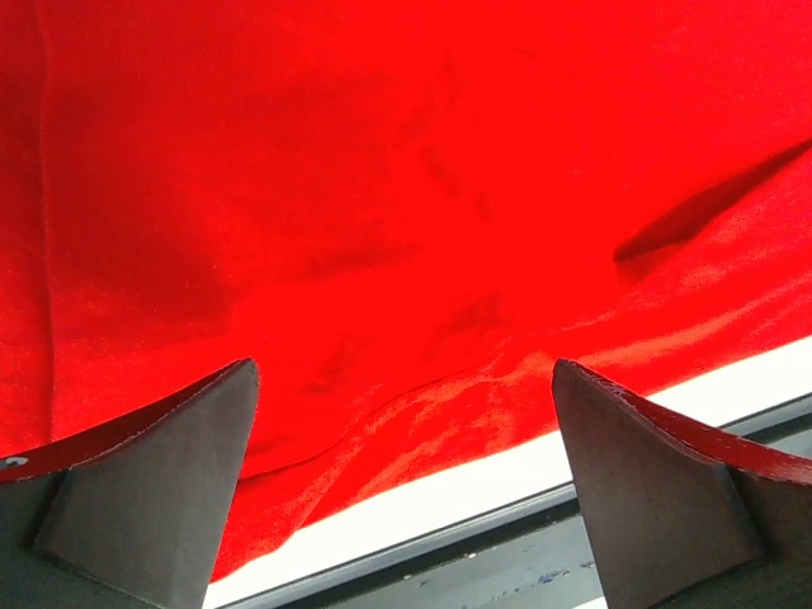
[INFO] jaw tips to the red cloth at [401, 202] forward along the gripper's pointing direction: 4 centimeters
